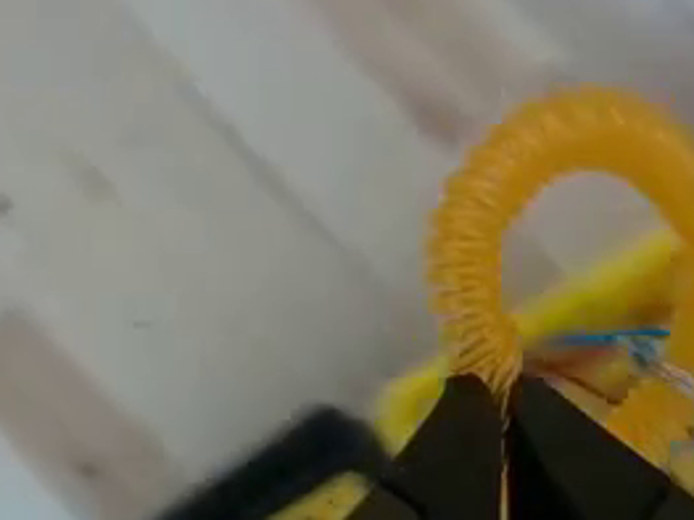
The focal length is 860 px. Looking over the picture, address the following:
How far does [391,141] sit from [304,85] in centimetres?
3.3

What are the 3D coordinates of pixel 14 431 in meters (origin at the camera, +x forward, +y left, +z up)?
(0.304, 0.113, -0.059)

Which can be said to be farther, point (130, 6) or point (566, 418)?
point (130, 6)

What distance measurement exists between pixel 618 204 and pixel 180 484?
6.67 inches

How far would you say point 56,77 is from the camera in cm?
28.9

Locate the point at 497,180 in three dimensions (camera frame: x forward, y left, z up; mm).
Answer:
(106, -19, 10)

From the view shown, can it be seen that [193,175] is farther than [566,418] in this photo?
Yes

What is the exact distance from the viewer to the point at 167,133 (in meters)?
0.282

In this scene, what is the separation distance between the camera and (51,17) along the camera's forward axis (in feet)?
0.944

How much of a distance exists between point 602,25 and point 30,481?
242 mm

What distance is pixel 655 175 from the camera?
0.104 m

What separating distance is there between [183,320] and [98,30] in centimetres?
9.8

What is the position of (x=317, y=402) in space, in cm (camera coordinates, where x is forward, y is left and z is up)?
(27.8, 0.9, -4.6)

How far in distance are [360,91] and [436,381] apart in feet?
0.332

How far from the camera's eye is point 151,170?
28.4 cm

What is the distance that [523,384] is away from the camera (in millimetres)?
101

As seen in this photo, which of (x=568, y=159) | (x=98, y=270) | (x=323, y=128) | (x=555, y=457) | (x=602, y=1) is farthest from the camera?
(x=98, y=270)

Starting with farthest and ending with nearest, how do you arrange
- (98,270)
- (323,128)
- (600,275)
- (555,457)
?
(98,270) → (323,128) → (600,275) → (555,457)

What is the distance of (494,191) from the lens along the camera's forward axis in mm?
105

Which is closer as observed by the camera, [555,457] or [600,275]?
[555,457]

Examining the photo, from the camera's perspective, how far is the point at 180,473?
0.291 metres

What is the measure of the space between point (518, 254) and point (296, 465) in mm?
92

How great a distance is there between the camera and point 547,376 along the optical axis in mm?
257
